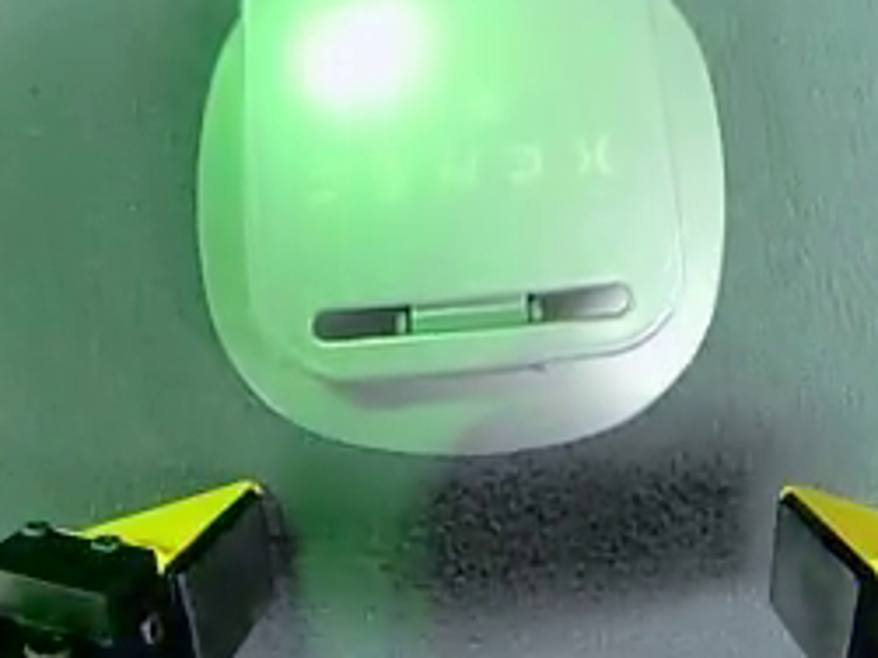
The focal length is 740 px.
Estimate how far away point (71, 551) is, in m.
0.07
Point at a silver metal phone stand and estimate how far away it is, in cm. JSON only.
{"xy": [452, 162], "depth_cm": 9.5}
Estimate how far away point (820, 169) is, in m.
0.12
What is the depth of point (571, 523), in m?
0.11
